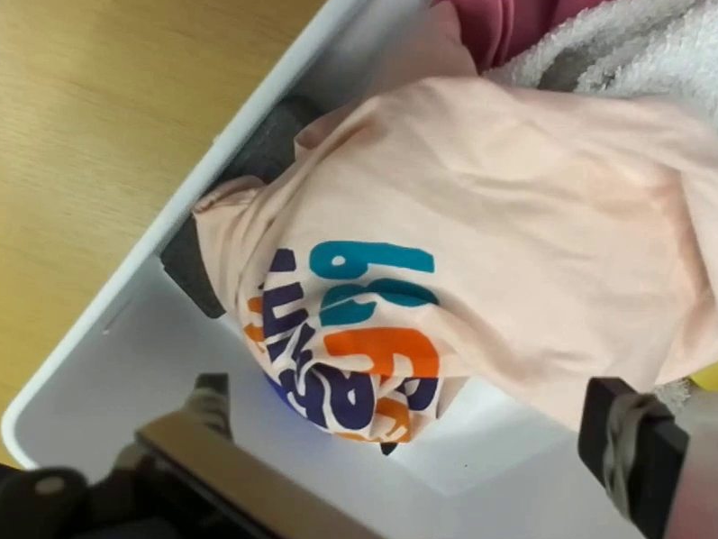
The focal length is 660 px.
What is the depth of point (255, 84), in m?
0.342
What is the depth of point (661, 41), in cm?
22.3
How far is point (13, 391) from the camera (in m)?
0.502
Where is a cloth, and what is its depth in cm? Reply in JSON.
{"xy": [526, 238], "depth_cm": 24.5}
